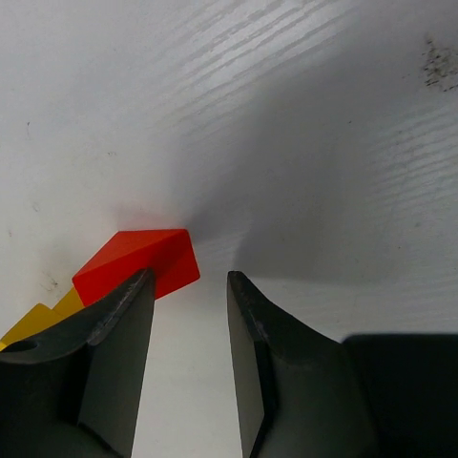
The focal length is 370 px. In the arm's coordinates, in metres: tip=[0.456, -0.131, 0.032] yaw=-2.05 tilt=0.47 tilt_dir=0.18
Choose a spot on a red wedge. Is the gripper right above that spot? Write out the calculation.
Red wedge: pixel (136, 259)
Spot straight below the gripper: (192, 273)
Gap right in the image ≈ -0.018 m
Gap up in the image ≈ 0.011 m
Image right, in the arm's axes = (cos(yaw), sin(yaw)) = (cos(-2.05), sin(-2.05)) = (-0.461, -0.887)
Image up, in the arm's axes = (-sin(yaw), cos(yaw)) = (0.887, -0.461)
Move = gap right × image right + gap up × image up = -0.018 × (-0.461, -0.887) + 0.011 × (0.887, -0.461) = (0.018, 0.011) m
Target = tip + move = (0.456, -0.131) + (0.018, 0.011) = (0.474, -0.120) m
Distance to move = √(0.018² + 0.011²) = 0.021 m
Lined up (within 0.02 m)? 0.021 ≥ 0.02, so no
